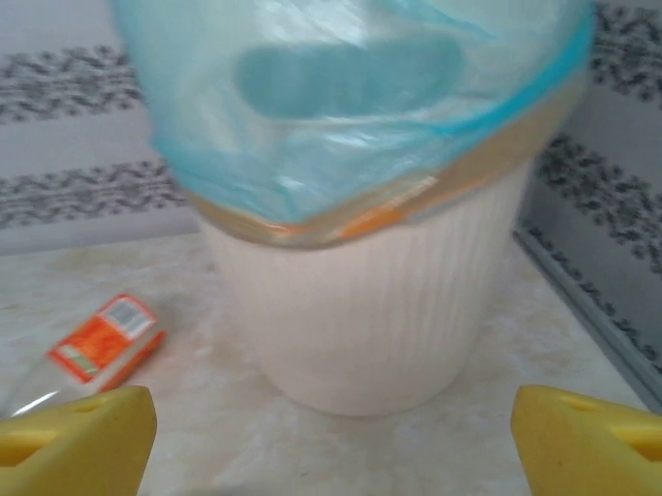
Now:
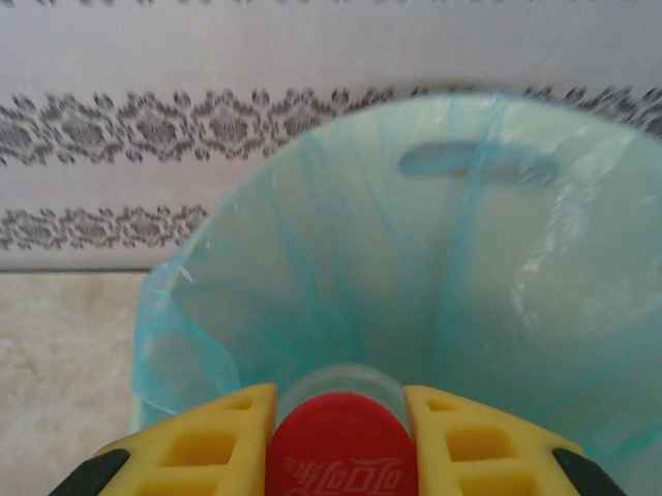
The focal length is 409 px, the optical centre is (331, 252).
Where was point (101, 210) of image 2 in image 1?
[95, 168]
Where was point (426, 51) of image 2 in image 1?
out of view
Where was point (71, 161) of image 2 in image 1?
[77, 114]
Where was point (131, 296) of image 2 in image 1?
[114, 255]
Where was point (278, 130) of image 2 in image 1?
hidden
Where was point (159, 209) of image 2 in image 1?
[143, 163]
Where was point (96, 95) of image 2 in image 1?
[101, 46]
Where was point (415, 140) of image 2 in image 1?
out of view
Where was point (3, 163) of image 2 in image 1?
[24, 120]
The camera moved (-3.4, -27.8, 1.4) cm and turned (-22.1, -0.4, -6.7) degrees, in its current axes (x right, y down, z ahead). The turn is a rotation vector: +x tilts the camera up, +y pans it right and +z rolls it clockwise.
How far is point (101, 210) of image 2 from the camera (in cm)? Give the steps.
In image 1: (95, 168)
Lens distortion: small
Corrected for the turn = (95, 168) rotated by (22.1, 0.4, 6.7) degrees = (77, -55)
Shift in y = -55 - 210 = -265 px
Pixels from centre = -55 - 252 = -307 px
Depth = (focal length × move down - pixels from centre × move ahead) / shift = (409 × (-27.8) - (-307) × 1.4) / (-265) = (-11370.2 - (-429.8)) / (-265) = -10940.4 / (-265) = 41.3 cm
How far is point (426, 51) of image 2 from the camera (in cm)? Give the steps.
In image 1: out of view, so can't triangulate
Depth by eye ≈ 27.6 cm
